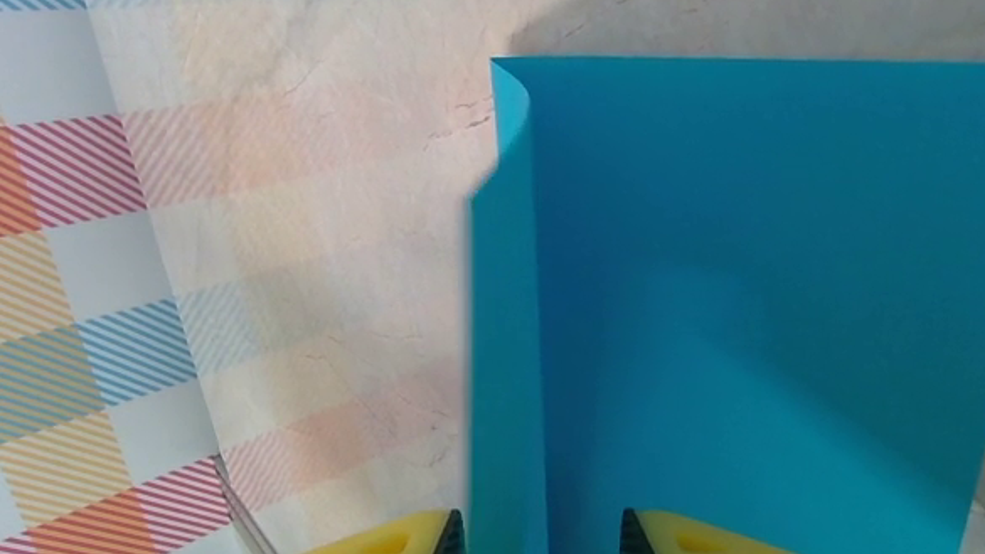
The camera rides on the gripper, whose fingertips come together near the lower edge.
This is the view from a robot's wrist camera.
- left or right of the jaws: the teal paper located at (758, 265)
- Right
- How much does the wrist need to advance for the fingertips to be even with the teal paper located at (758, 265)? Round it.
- About 1in
